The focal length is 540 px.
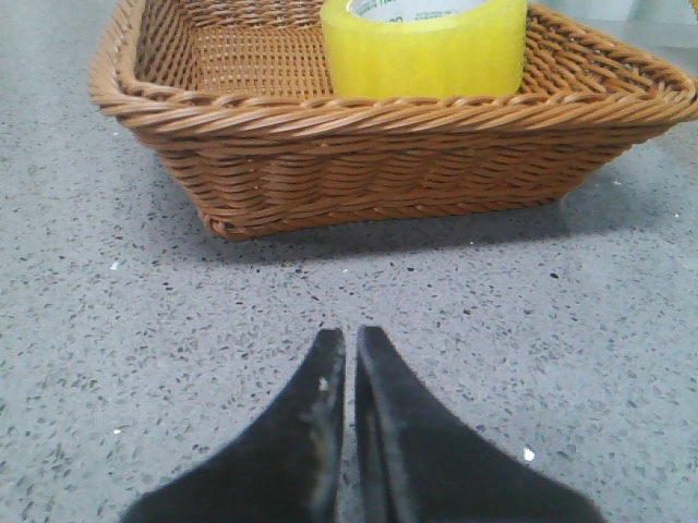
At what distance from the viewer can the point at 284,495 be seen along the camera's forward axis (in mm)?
55

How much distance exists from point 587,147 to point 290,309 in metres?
0.130

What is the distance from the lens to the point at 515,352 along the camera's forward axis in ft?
0.595

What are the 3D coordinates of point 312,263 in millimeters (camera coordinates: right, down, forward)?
(-15, 9, 211)

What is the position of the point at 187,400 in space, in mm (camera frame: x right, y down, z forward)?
(-47, 46, 156)

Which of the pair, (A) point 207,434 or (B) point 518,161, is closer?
(A) point 207,434

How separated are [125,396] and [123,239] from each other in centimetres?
7.8

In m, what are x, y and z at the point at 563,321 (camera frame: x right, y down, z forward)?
(0.077, 0.030, 0.195)

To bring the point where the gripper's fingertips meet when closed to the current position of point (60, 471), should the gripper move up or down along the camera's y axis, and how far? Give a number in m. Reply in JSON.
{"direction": "down", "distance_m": 0.025}

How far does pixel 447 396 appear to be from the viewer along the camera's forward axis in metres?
0.164

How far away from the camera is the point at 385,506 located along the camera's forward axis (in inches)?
2.43

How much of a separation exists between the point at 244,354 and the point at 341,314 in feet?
0.121

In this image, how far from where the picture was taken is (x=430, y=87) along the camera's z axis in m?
0.265

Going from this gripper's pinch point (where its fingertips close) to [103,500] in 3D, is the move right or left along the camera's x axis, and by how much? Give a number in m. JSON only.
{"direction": "left", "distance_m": 0.059}

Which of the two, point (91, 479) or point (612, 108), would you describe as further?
point (612, 108)

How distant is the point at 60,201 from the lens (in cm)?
23.2

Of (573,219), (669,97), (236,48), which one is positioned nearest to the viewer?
(669,97)

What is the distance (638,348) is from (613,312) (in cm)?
1.8

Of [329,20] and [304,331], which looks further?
[329,20]

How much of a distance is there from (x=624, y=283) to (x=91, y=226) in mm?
216

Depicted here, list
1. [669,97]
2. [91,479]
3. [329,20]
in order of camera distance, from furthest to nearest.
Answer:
1. [329,20]
2. [669,97]
3. [91,479]

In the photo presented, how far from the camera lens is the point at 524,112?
0.184m

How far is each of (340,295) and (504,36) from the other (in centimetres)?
15.8

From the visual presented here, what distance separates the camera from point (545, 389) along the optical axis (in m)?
0.170

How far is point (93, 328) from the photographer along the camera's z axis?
0.175m

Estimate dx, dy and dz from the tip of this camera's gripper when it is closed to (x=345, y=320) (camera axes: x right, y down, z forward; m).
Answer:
(-0.001, -0.005, 0.071)

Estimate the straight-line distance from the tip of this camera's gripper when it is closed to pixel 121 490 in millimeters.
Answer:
65
